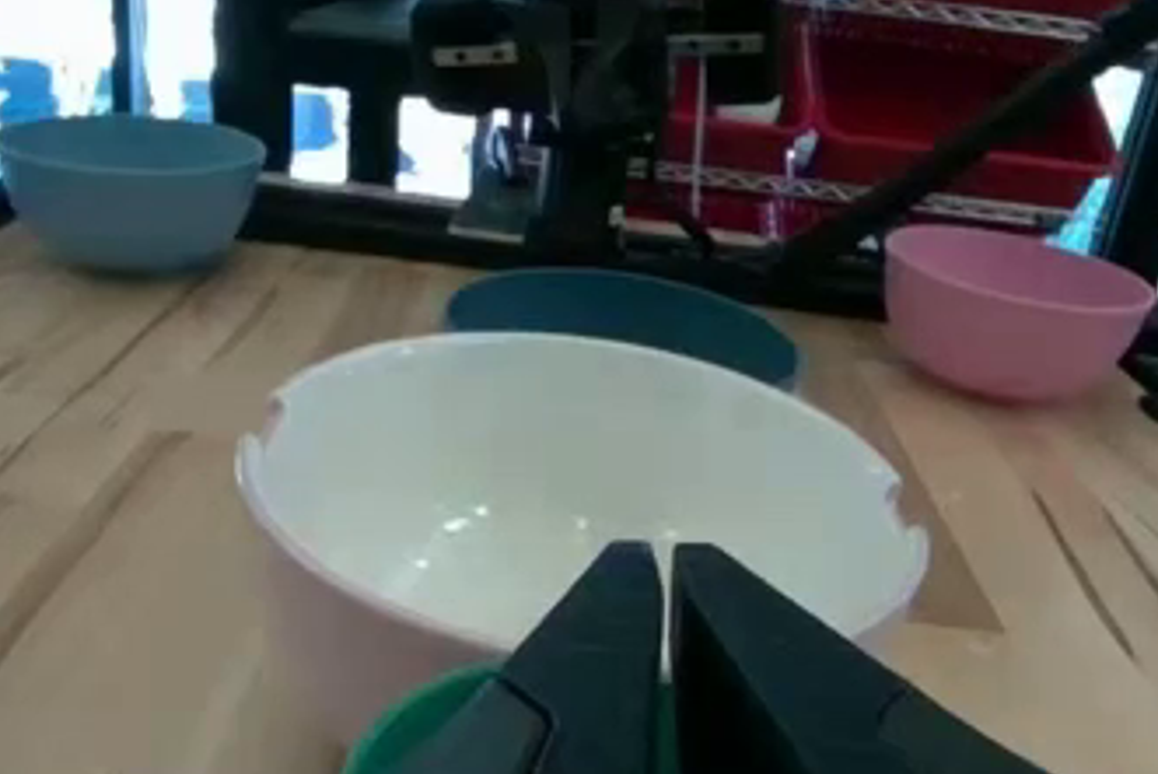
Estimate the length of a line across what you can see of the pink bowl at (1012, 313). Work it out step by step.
Real size ≈ 13.0 cm
Edge pixels: (886, 287), (1127, 347)
Apparent size = √((1127 - 886)² + (347 - 287)²) = 248 px
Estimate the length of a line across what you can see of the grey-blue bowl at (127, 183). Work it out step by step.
Real size ≈ 13.0 cm
Edge pixels: (8, 194), (253, 194)
Apparent size = 253 - 8 = 245 px
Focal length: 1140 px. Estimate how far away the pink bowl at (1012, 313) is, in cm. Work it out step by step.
Depth = focal length · real size / apparent size = 1140 · 13.0 / 248 = 59.8 cm
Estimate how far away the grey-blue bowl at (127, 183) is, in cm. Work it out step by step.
Depth = focal length · real size / apparent size = 1140 · 13.0 / 245 = 60.5 cm
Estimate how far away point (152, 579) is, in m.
0.389
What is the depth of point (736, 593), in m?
0.091
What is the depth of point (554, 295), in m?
0.567
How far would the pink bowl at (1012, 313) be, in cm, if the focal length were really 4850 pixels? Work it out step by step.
Depth = focal length · real size / apparent size = 4850 · 13.0 / 248 = 254.2 cm
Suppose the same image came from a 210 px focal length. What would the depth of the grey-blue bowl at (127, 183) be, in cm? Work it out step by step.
Depth = focal length · real size / apparent size = 210 · 13.0 / 245 = 11.1 cm
